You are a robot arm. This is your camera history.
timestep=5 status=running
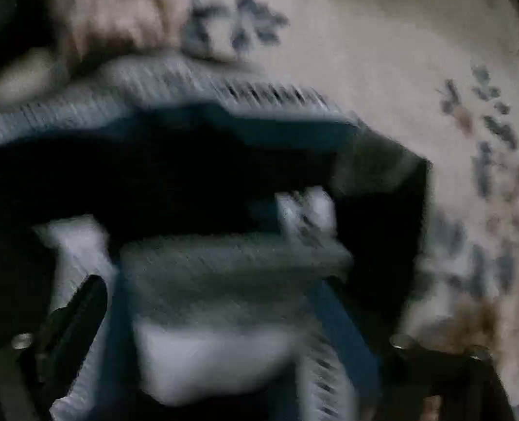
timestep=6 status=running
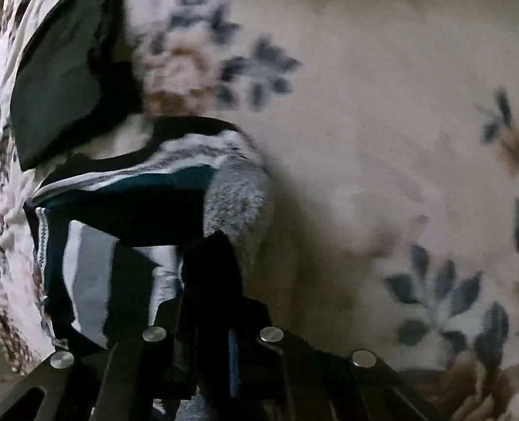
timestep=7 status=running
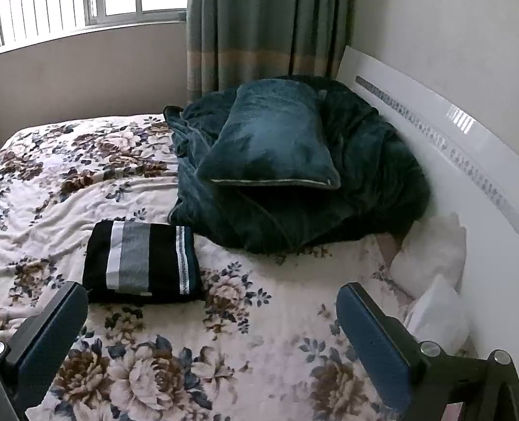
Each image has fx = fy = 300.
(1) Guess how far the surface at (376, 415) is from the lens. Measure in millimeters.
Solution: 458
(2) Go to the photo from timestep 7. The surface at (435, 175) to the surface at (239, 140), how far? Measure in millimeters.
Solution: 615
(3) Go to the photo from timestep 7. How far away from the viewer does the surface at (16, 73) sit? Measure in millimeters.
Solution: 1089
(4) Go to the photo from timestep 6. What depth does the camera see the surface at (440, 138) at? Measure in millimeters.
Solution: 167
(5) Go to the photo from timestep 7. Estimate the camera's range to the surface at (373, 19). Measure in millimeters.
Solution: 1070
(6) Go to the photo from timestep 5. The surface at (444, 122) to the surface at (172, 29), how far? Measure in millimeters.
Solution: 206
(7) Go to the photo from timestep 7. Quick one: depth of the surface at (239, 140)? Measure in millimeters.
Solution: 777
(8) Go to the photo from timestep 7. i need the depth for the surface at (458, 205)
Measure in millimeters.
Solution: 716
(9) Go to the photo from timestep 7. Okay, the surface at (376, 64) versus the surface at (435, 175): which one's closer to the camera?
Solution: surface at (435, 175)
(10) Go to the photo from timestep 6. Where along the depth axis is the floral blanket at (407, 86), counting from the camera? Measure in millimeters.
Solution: 172
